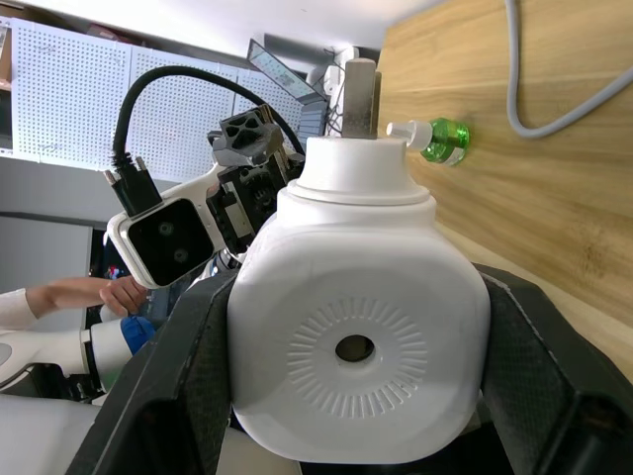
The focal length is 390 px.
Quick one: the point at [466, 150] or the point at [454, 361], which is farther out from the camera?
point at [466, 150]
What distance separates the point at [478, 243] from the camera in centimetres?
34.6
Hey, which is nearer the camera, the point at [45, 29] or the point at [449, 432]?
point at [449, 432]
For this image, is the point at [518, 352] less than 2.8 cm away from the camera? (yes/no)
no
Distance between the point at [466, 150] and the point at [478, 243] please
[centimetres]
9.5
Work out how far the point at [20, 142] is from the camera's viewpoint. [centimetres]
125.8
Distance, the point at [45, 29] to the point at [454, 361] in centimetres?
153.6
Length of the straight line joining the point at [20, 142] and the point at [449, 432] in centimetres?
157.6
